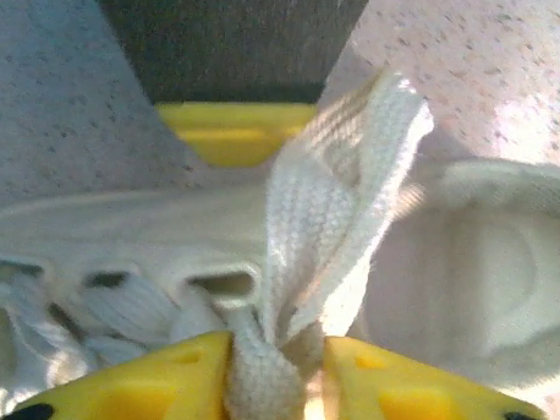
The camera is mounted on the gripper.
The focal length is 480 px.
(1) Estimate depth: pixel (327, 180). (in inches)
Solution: 3.9
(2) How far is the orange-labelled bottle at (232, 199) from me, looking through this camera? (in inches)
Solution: not visible
